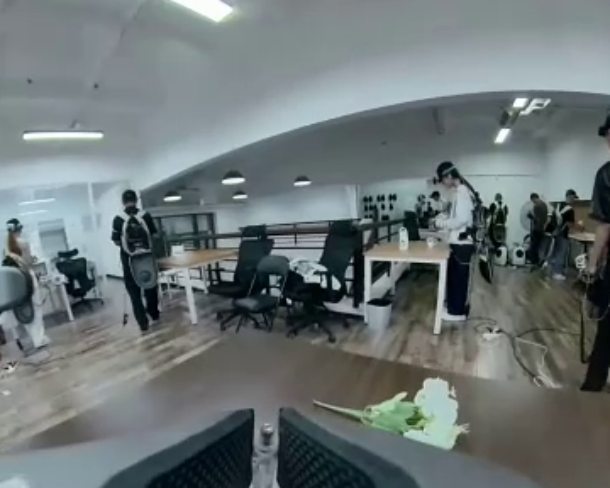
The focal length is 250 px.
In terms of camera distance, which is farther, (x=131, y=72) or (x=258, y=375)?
(x=131, y=72)

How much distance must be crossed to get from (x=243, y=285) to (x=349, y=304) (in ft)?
4.26

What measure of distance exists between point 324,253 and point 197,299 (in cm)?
235.2

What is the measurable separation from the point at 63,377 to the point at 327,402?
274.6 centimetres

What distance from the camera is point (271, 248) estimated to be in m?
3.18

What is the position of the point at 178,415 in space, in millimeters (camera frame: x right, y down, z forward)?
(-265, 365, 431)

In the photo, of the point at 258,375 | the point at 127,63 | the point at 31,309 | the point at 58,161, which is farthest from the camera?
the point at 58,161

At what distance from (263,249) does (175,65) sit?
10.802 feet

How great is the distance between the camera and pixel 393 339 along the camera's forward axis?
228.5 cm

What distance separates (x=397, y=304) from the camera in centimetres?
322.2

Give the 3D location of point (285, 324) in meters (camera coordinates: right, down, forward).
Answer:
(-0.210, 0.904, 2.793)

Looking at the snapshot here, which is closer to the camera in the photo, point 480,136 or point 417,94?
point 417,94

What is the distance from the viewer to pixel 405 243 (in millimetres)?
2734

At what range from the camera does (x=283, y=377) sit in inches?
23.59

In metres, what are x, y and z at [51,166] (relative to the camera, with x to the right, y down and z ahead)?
(-4.860, -1.759, 3.648)

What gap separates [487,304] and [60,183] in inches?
293.95

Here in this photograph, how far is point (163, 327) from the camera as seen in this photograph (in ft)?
9.20

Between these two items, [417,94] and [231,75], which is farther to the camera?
[231,75]

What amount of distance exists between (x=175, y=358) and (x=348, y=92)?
321.8 cm

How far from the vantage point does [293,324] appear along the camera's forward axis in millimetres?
2652

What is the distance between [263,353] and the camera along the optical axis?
0.72 metres

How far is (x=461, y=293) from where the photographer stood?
2.61m

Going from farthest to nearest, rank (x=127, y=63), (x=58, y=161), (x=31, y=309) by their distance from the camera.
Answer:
(x=58, y=161) > (x=127, y=63) > (x=31, y=309)
